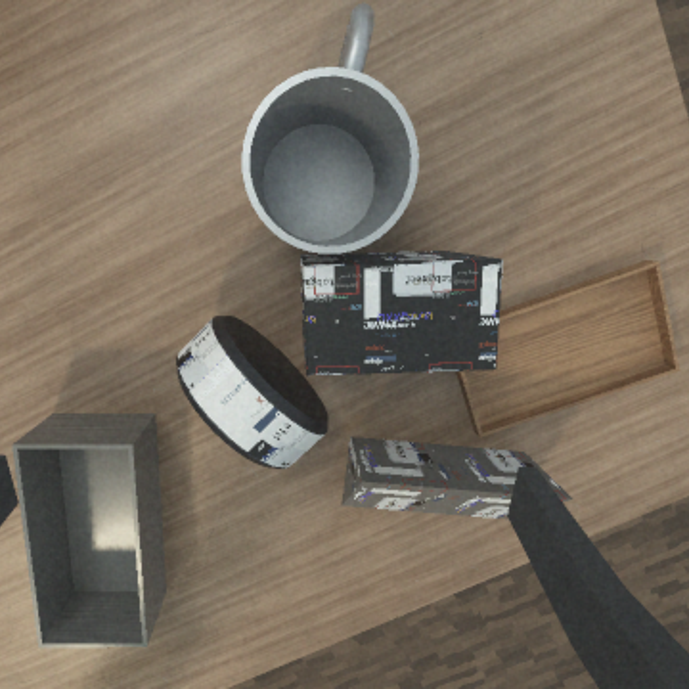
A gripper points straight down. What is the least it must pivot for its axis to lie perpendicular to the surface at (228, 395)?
19 deg
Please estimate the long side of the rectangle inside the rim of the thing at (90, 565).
4.9 inches
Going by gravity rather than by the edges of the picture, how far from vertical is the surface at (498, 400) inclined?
90 deg
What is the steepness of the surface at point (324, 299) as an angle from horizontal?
0 deg
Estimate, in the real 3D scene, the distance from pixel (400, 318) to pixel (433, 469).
4.4 inches
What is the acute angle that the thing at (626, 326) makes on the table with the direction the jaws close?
21 deg
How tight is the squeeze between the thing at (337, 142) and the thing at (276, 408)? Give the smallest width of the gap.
2.0 inches
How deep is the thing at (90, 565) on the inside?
1.8 inches
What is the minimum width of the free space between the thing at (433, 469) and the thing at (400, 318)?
2.6 inches
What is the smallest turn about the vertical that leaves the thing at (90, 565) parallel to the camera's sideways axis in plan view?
88 deg
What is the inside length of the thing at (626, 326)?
4.8 inches
